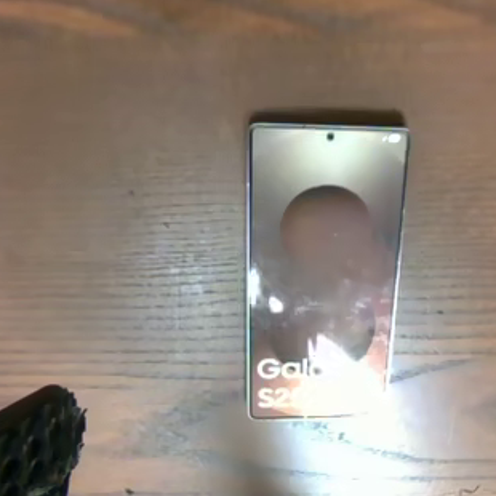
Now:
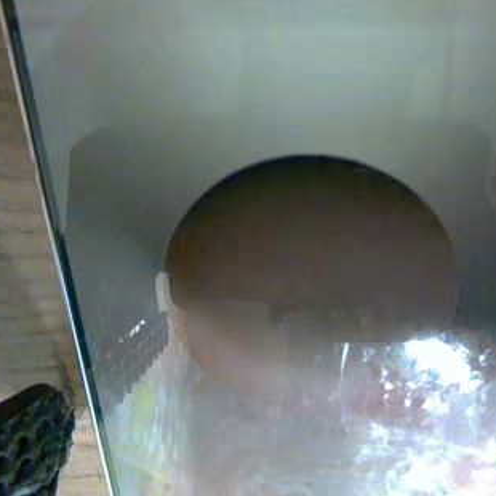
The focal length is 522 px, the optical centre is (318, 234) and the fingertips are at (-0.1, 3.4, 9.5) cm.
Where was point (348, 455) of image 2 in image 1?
[337, 292]
